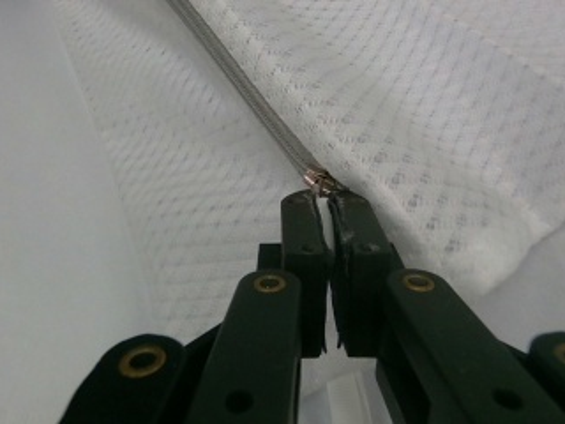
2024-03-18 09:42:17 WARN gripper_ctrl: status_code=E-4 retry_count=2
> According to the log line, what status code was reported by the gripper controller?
The reported status code was E-4.
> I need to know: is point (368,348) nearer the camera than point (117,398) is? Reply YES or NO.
NO
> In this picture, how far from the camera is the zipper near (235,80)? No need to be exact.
The depth is 14 centimeters.
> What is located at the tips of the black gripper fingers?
A metal zipper slider
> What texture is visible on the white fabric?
Mesh with rows of small holes
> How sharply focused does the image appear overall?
Somewhat soft, lacking fine detail
